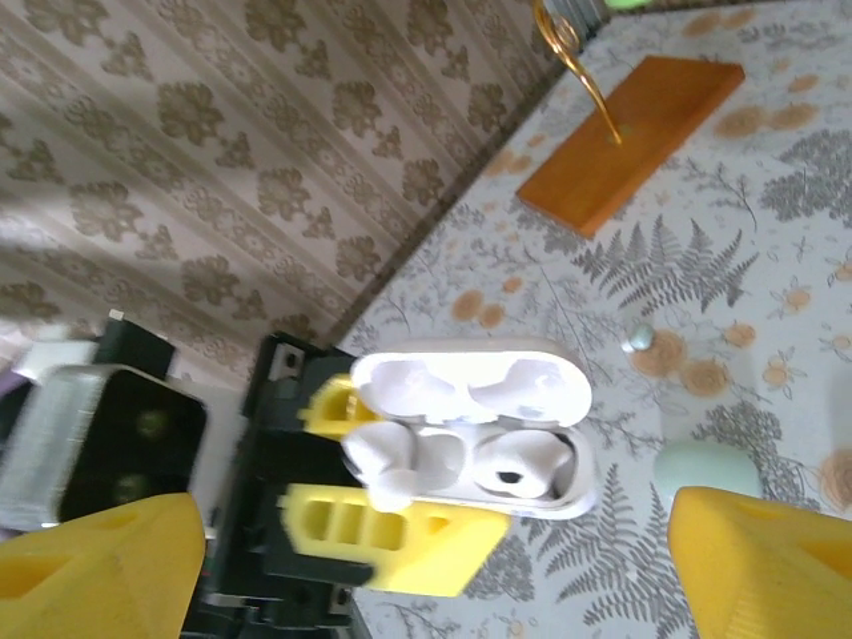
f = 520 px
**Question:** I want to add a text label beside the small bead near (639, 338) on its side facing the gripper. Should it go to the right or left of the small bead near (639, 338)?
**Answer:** left

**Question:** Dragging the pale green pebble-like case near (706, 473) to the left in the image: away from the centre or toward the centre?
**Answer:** toward the centre

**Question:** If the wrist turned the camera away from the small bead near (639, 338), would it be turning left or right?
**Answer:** left

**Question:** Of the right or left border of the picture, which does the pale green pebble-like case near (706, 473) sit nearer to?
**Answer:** right

